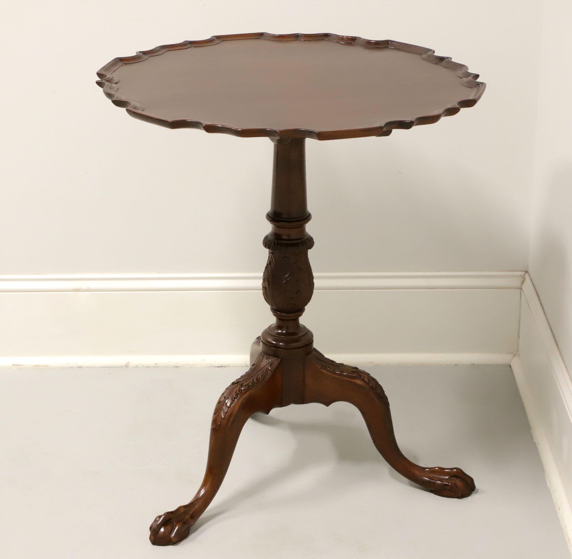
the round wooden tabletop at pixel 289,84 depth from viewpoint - 5.3 feet.
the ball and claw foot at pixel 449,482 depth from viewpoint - 6.0 feet.
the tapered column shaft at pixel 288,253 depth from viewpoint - 5.7 feet.
